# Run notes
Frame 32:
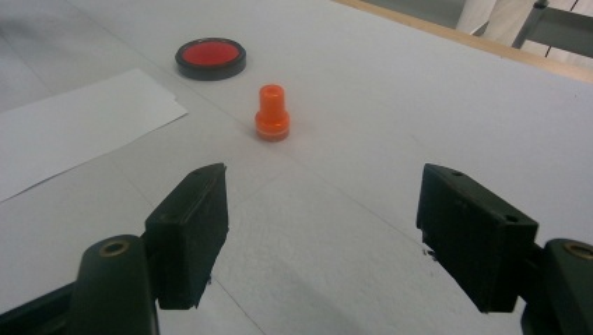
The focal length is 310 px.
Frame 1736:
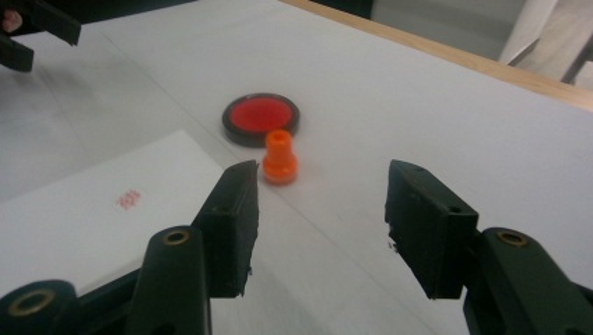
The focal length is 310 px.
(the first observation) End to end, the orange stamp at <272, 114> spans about 4.0 centimetres.
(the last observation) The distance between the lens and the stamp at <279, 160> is 21.8 centimetres.
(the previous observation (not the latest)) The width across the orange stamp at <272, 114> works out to 2.1 centimetres.
